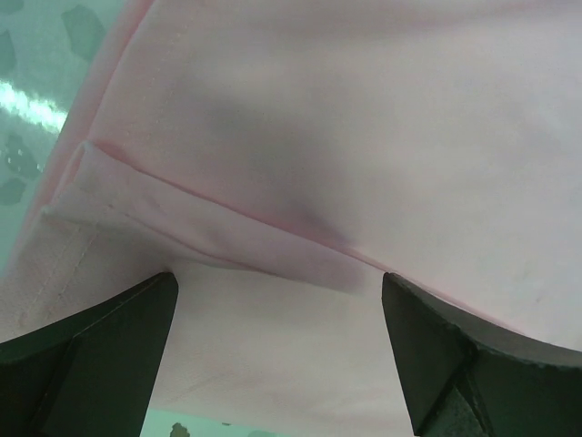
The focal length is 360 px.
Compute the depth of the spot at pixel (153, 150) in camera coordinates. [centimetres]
12.6
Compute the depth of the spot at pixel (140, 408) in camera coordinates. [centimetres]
11.3
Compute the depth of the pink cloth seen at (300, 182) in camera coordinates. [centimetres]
14.6
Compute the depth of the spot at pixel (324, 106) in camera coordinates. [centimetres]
13.4
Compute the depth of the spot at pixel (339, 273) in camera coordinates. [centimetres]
17.2
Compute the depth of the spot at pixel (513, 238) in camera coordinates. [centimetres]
19.2
